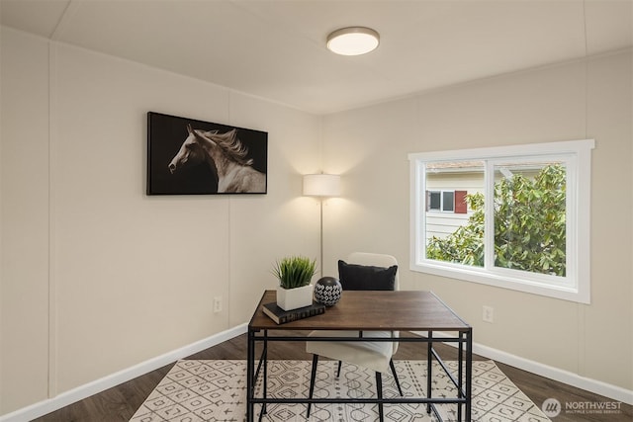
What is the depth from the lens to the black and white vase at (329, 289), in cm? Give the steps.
Edges: (328, 276), (328, 307)
Actual size parallel to the image plane ≈ 17.7 cm
Apparent size = 307 − 276 = 31 px
Focal length ≈ 340 px
Depth = focal length × actual size ÷ apparent size = 340 × 17.7 ÷ 31 = 194.1 cm
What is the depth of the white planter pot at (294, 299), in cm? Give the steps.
Edges: (276, 299), (313, 296)
Actual size parallel to the image plane ≈ 20.1 cm
Apparent size = √((313 − 276)² + (299 − 296)²) = 37 px
Depth = focal length × actual size ÷ apparent size = 340 × 20.1 ÷ 37 = 184.7 cm
